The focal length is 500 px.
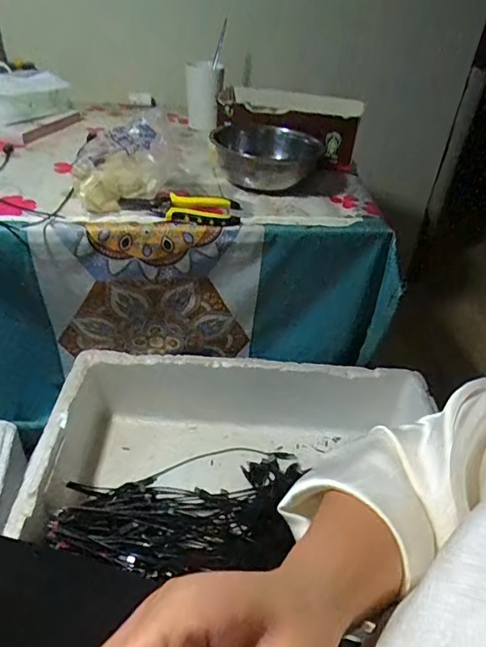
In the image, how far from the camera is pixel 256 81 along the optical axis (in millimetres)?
969

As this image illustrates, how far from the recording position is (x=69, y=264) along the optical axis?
687 mm

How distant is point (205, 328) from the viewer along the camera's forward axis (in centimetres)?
81.0

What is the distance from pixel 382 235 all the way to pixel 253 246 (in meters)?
0.193

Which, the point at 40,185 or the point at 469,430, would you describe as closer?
the point at 469,430

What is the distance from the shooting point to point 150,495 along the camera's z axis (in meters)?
0.697

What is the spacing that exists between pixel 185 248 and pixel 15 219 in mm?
224

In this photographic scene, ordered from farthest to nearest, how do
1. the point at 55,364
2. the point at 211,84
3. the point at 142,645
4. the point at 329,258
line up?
the point at 211,84, the point at 55,364, the point at 329,258, the point at 142,645

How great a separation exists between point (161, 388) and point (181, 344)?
0.084 meters

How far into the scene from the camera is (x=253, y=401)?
86.6cm

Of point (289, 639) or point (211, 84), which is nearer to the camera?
point (289, 639)

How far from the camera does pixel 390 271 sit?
29.50 inches

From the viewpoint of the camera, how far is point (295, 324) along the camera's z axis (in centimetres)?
82.2

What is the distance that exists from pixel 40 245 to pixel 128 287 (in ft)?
0.437

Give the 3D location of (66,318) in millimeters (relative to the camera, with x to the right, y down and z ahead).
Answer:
(-271, -8, 765)

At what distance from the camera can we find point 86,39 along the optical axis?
3.438 feet

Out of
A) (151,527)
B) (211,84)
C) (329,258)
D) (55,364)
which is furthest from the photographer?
(211,84)

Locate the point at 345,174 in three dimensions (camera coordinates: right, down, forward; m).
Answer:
(0.176, -0.257, 0.858)

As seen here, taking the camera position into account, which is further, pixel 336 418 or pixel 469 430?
pixel 336 418

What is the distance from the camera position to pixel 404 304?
77.2 cm

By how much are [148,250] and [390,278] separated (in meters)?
0.360

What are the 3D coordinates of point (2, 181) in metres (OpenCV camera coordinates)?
(-0.359, -0.211, 0.744)

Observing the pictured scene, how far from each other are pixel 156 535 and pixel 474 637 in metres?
0.502
